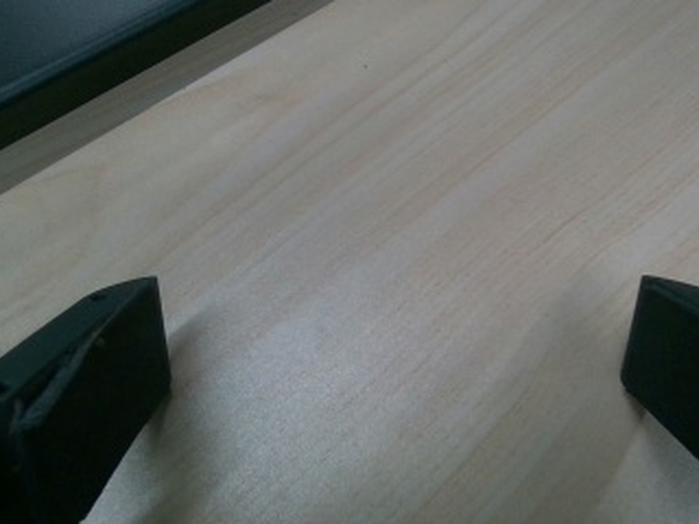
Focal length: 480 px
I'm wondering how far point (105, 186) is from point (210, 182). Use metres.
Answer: 0.033 metres
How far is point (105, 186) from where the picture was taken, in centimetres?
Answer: 14.9 centimetres
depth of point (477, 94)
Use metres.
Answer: 0.161 metres
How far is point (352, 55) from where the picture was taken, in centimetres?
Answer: 17.2 centimetres
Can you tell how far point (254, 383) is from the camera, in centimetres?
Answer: 12.2 centimetres
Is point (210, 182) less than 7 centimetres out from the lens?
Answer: no
